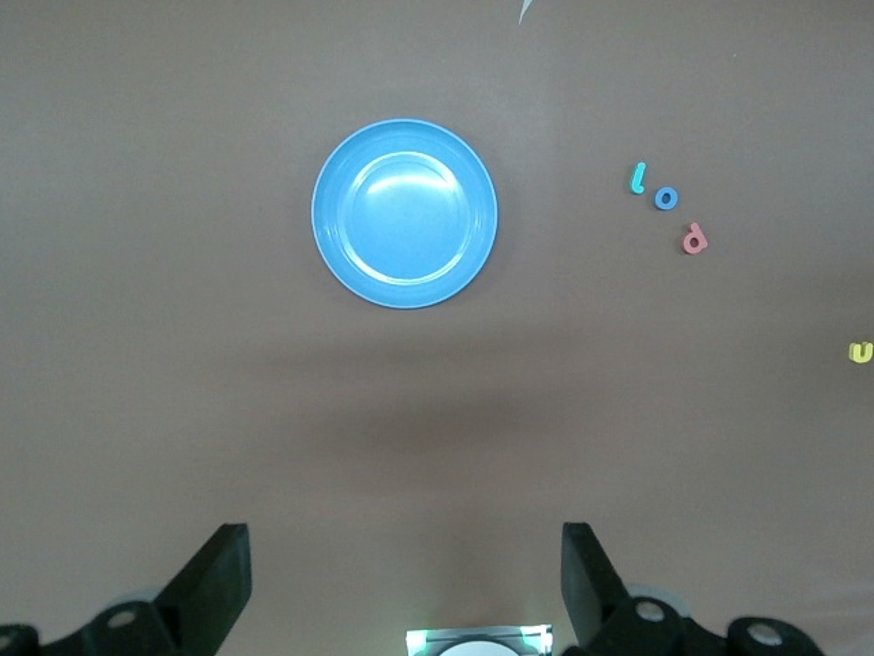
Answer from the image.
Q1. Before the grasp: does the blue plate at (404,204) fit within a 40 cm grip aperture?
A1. Yep

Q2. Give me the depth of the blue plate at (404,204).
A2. Approximately 581 mm.

